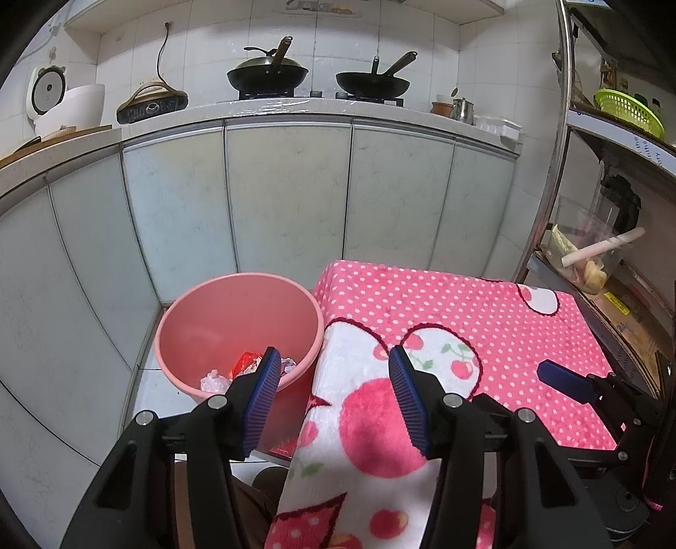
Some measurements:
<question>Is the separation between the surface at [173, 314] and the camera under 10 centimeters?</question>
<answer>Nope.</answer>
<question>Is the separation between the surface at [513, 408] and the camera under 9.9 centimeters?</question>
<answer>Nope.</answer>
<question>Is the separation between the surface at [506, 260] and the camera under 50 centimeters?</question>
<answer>Nope.</answer>
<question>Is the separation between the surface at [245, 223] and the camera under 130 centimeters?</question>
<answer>Yep.</answer>
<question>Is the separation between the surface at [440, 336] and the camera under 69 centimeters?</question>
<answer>Yep.</answer>
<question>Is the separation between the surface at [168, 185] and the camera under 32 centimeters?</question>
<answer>Nope.</answer>
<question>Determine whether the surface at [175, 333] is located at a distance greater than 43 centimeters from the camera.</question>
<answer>Nope.</answer>
